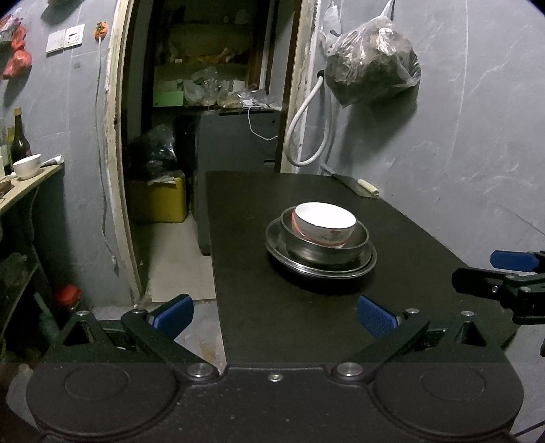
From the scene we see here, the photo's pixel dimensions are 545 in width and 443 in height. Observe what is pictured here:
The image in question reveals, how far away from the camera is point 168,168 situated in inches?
65.91

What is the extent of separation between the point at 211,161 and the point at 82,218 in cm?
71.7

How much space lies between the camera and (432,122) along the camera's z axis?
1.574ft

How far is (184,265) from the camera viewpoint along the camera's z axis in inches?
57.59

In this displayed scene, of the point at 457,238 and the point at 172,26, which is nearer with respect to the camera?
the point at 457,238

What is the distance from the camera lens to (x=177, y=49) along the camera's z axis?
152.9 cm

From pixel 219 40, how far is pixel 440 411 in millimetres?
2301

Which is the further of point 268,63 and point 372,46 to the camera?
point 268,63

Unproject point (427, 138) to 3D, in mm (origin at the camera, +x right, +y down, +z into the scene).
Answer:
(365, -230, 503)

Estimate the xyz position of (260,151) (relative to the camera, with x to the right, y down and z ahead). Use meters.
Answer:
(-0.083, -0.446, 1.322)

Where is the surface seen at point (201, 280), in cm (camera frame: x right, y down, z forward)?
(-41.7, 25.8, 137.4)

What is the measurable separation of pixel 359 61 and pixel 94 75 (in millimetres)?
876

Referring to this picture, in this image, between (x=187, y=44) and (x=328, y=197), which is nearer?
(x=328, y=197)

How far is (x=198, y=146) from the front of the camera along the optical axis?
124.5cm

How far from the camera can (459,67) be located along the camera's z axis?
0.358 meters

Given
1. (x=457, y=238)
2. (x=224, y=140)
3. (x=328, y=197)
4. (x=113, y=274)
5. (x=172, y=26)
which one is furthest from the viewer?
(x=172, y=26)

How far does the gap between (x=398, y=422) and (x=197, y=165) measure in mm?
1420

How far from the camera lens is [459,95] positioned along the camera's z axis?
0.383 metres

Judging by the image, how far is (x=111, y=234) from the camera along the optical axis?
3.036 ft

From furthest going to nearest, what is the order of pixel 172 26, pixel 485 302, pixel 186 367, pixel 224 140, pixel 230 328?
pixel 172 26 → pixel 224 140 → pixel 485 302 → pixel 230 328 → pixel 186 367

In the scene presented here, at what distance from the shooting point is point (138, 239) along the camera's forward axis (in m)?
1.605

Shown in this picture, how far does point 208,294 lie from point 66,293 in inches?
29.17

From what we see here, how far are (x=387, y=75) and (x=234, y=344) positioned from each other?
0.631 metres
